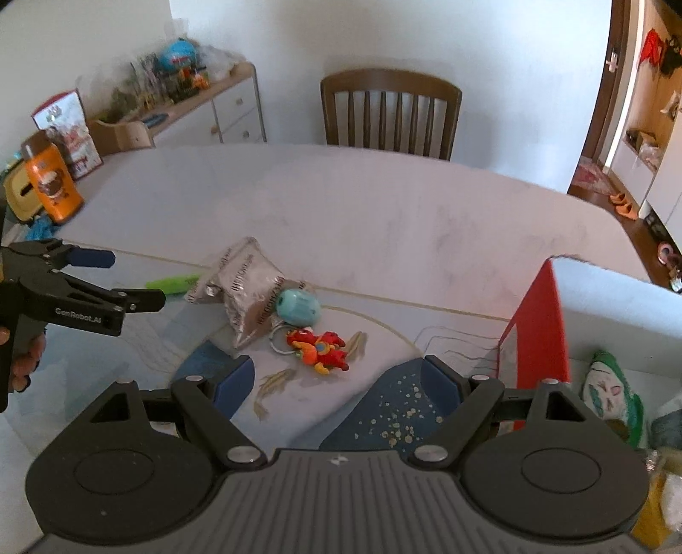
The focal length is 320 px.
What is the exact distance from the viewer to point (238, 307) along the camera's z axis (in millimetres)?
256

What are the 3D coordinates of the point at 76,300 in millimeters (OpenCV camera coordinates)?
(-168, 10, 154)

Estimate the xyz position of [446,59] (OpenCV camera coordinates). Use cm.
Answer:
(36.1, -75.4, 82.9)

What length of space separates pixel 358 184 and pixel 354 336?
0.240 meters

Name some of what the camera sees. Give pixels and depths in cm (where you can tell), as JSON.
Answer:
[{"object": "red-and-white box", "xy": [567, 315]}, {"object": "orange bottle", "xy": [51, 183]}, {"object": "cluttered sideboard", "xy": [205, 102], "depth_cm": 77.9}, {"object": "table", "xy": [383, 205], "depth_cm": 39.6}, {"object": "charm", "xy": [323, 350], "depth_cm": 25.0}]

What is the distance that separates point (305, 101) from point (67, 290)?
3.787ft

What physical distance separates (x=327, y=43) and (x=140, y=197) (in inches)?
33.79

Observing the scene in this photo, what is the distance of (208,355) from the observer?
266 millimetres

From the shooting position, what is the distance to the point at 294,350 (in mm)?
267

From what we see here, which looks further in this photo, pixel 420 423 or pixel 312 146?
pixel 312 146

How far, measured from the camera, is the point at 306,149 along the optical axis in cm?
50.8

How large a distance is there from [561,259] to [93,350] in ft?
1.428

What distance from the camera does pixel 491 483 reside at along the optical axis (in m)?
0.044

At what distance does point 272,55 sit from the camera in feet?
3.077

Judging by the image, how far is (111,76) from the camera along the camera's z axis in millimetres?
627

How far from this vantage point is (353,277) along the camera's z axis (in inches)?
12.57

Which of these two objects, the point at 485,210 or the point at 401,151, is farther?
the point at 401,151

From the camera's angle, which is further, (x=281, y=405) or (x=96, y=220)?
(x=96, y=220)
